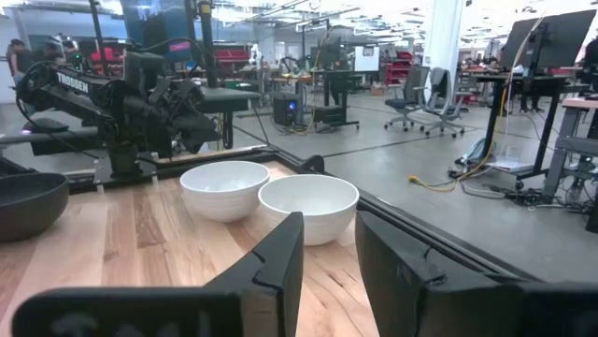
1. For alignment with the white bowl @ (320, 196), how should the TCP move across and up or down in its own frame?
It's 2.2 centimeters to the right and 16.6 centimeters down.
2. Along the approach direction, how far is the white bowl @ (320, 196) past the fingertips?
Something like 37.0 centimeters.
